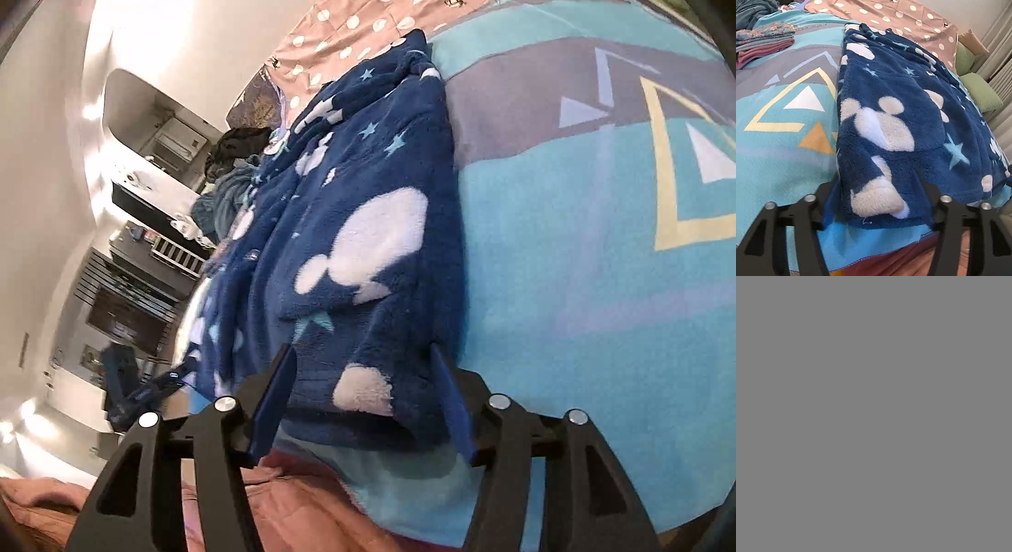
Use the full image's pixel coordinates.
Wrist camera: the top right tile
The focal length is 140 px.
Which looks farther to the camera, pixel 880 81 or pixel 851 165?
pixel 880 81

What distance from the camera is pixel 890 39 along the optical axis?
12.43 inches

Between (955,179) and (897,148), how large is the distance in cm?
8.5

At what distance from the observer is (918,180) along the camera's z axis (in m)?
0.099

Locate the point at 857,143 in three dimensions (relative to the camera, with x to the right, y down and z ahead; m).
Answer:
(-0.013, 0.004, 0.115)

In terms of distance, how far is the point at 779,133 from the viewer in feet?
0.384

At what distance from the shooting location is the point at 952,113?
219mm

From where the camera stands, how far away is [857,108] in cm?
13.8

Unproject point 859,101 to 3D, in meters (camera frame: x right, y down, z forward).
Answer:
(-0.015, -0.038, 0.145)

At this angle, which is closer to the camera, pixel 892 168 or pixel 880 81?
pixel 892 168

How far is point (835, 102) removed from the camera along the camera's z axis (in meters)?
0.162

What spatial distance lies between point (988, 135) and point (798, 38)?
66.3 cm

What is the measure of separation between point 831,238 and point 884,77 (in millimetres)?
213

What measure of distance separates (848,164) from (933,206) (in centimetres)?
6.5

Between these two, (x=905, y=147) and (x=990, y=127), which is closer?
(x=905, y=147)

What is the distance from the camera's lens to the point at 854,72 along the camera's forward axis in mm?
178

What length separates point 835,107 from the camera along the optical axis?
158 millimetres
